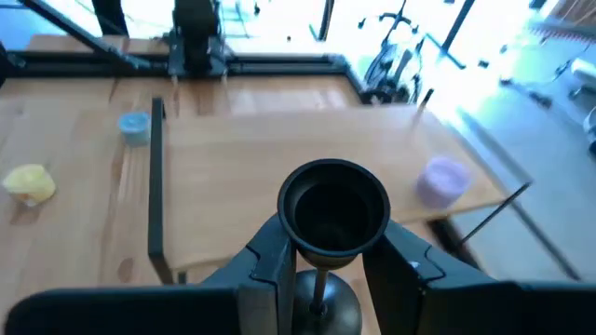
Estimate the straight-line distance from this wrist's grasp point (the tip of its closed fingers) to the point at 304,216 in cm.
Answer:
1.1

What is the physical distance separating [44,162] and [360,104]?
24.24 inches

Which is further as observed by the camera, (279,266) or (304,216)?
(304,216)

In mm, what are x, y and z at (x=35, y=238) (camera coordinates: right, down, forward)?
(-351, 93, 391)

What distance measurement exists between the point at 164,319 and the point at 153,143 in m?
0.298

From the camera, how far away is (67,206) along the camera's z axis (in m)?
0.429

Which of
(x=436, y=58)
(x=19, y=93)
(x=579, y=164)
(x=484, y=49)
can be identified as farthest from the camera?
(x=484, y=49)

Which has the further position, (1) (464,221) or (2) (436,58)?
(2) (436,58)

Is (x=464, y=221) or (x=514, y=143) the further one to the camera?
(x=514, y=143)

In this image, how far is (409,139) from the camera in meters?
0.423

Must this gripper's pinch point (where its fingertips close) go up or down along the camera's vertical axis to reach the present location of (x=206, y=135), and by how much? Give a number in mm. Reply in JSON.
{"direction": "up", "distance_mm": 58}

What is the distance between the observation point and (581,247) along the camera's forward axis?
165.7 cm

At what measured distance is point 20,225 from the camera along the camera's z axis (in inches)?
15.71

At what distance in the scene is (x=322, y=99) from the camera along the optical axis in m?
0.712

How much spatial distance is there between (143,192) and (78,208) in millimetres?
86

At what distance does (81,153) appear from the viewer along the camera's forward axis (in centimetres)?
49.5

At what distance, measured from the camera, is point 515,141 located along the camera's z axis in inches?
88.10

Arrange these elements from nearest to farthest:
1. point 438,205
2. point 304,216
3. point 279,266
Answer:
point 279,266
point 304,216
point 438,205

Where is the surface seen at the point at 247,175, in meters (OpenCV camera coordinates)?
(-0.062, 0.008, 0.333)

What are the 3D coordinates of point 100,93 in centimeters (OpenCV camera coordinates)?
(-40.9, -15.0, 60.0)

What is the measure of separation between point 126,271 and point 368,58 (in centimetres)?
273.3

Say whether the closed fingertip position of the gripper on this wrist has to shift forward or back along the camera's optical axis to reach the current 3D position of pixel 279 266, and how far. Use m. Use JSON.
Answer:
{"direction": "back", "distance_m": 0.044}

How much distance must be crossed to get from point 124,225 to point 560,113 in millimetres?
3397

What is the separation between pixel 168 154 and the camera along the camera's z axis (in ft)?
1.101

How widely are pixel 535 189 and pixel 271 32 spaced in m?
2.420

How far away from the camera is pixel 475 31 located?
363.0cm

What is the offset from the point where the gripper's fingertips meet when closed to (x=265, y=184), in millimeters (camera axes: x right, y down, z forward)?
(-52, 0, 219)
